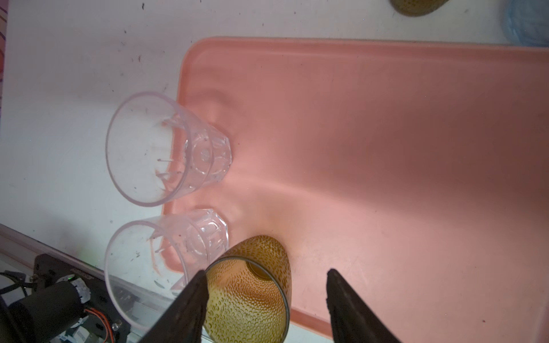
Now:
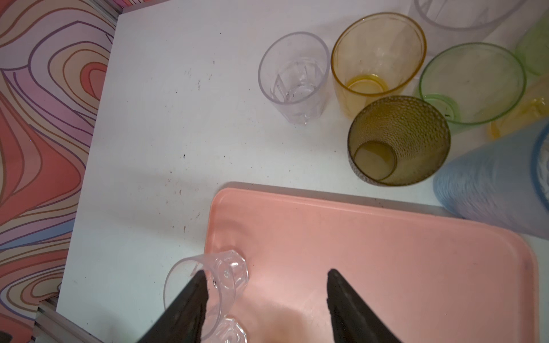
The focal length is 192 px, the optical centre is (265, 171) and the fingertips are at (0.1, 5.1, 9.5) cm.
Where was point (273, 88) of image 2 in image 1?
out of view
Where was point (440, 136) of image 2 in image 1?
out of view
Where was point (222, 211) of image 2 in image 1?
[198, 79]
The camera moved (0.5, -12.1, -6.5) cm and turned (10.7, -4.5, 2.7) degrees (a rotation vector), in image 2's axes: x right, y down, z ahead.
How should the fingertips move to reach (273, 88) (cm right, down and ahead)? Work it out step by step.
Same point in image 1: out of view, so can't triangulate
Estimated depth ≈ 25.7 cm
Right of the camera ≈ 1.1 cm
Down from the camera ≈ -10.4 cm
From the fingertips = (right, down, depth) - fingertips = (1.1, -10.4, 25.7) - (0.1, 5.1, 9.5) = (1.0, -15.5, 16.2) cm
Between the fingers? no
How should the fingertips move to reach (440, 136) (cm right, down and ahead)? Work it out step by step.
Same point in image 1: out of view, so can't triangulate
Estimated depth ≈ 16.3 cm
Right of the camera ≈ 14.9 cm
Down from the camera ≈ -2.8 cm
From the fingertips = (right, down, depth) - fingertips = (14.9, -2.8, 16.3) - (0.1, 5.1, 9.5) = (14.8, -7.9, 6.8) cm
Between the fingers? no
